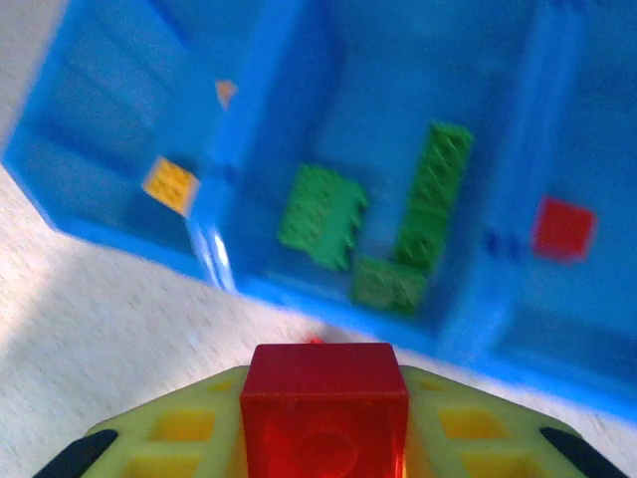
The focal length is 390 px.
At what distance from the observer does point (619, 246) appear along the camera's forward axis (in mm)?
272

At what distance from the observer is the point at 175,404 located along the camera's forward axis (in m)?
0.071

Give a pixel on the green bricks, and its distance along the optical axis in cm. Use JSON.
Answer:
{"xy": [321, 214], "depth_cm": 29.0}

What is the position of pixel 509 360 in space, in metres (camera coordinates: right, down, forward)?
(0.111, 0.069, 0.226)

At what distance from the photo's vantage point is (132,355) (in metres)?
0.327

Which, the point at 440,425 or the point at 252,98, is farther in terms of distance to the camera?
the point at 252,98

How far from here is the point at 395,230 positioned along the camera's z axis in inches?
11.89

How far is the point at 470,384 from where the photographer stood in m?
0.277

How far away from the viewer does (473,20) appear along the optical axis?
264 millimetres

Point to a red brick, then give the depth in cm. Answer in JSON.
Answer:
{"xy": [324, 398], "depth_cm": 7.0}

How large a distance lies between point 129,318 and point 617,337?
1.224 ft

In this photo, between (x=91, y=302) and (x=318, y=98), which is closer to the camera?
(x=318, y=98)

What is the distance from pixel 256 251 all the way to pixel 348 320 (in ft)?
0.256

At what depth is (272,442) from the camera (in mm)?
72

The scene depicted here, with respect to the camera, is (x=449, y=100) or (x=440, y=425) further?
(x=449, y=100)

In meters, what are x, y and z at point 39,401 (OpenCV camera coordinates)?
(-0.244, 0.138, 0.334)

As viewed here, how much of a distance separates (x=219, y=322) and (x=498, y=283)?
220 mm

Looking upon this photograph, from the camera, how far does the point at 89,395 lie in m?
0.327

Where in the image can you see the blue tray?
(298,289)

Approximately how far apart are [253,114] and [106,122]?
0.156 m
